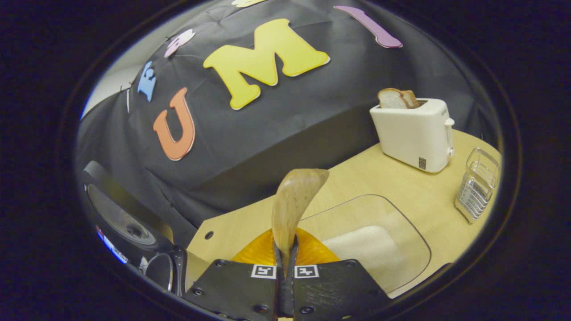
| larger camera distance pixel (349, 206) or pixel (368, 169) | pixel (368, 169) |
| nearer the camera, pixel (176, 101) or the wooden spoon @ (292, 200) | the wooden spoon @ (292, 200) |
| pixel (309, 108) camera range | 39.8 cm |
| pixel (291, 230) camera depth | 9.7 cm |
| closest to lens, pixel (221, 141) or pixel (341, 80) | pixel (341, 80) |
